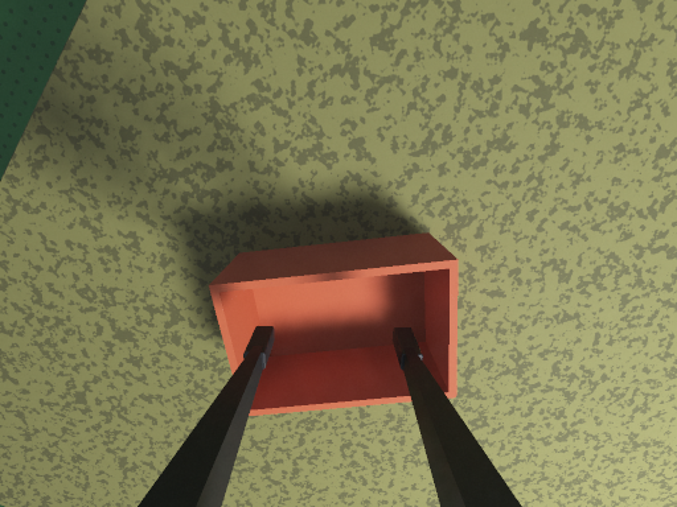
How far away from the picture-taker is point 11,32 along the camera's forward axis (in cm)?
76.4

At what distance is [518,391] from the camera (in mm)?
283

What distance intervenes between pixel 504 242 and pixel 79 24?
0.320 metres

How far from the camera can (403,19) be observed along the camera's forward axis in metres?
0.191

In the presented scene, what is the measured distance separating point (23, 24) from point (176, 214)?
99.5 centimetres

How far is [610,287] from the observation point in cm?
25.0

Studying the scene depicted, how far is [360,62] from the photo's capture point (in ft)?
0.652

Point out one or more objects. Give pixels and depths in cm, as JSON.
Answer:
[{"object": "bin", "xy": [341, 318], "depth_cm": 25.5}]

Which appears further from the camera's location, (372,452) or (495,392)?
(372,452)

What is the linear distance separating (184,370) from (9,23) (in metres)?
1.061

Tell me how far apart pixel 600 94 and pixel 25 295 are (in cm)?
45.1

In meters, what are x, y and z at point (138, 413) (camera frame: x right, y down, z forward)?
(-0.187, 0.150, 0.290)

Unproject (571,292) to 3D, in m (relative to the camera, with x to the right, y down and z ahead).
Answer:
(0.189, 0.032, 0.251)

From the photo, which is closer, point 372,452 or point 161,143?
point 161,143

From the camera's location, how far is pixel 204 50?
0.644 feet

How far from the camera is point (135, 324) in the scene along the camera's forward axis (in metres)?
0.259

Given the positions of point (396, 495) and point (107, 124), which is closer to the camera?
point (107, 124)

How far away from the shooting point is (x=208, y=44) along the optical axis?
0.195m
